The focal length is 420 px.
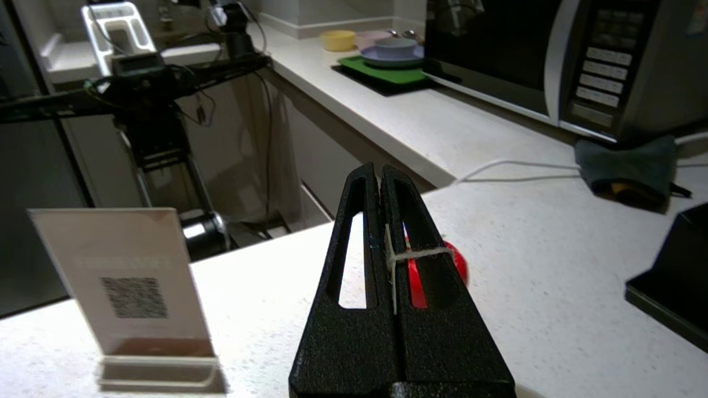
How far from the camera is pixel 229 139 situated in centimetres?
165.5

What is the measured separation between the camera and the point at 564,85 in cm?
66.2

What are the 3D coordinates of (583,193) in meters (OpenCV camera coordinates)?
(0.314, -0.007, 0.578)

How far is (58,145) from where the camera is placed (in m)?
1.405

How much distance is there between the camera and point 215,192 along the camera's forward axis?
1.736 m

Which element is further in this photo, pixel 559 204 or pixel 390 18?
pixel 390 18

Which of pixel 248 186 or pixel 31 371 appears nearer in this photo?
pixel 31 371

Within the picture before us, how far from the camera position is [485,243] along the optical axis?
482 millimetres

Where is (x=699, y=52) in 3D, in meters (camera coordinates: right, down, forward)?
(0.503, -0.214, 0.621)

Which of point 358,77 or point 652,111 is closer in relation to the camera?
point 652,111

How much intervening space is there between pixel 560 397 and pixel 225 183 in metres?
1.591

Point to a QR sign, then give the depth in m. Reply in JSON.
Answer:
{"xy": [122, 284], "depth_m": 0.312}

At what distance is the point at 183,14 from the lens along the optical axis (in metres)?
1.789

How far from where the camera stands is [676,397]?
0.321 meters

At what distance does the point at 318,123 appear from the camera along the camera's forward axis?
45.40 inches

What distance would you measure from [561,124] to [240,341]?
1.963ft

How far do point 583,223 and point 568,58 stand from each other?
0.273 meters

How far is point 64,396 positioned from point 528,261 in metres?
0.450
